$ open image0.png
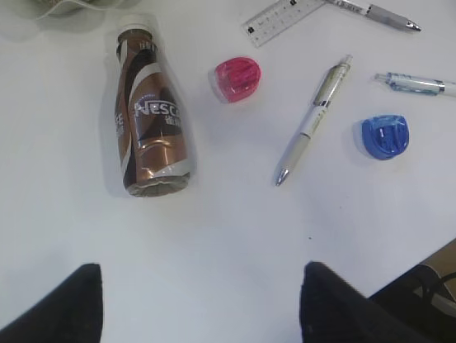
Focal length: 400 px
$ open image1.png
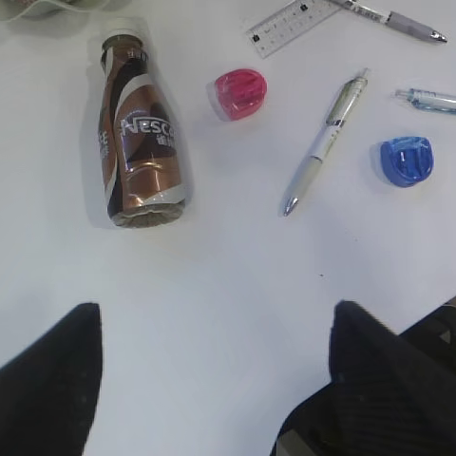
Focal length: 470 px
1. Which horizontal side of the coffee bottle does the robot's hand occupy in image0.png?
right
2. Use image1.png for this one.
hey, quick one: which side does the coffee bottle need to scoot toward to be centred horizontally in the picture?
right
